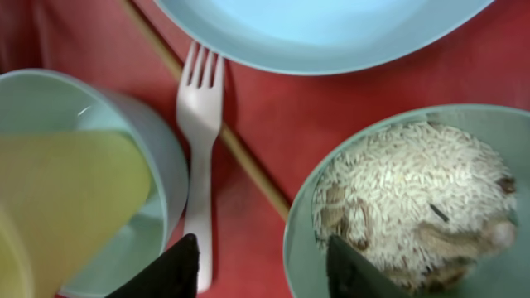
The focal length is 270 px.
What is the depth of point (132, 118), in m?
0.120
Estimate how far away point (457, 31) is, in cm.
12.0
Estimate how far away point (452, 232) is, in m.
0.131
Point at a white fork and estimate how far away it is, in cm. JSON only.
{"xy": [199, 98], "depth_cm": 14.1}
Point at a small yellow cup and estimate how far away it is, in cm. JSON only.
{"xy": [76, 175], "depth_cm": 11.0}
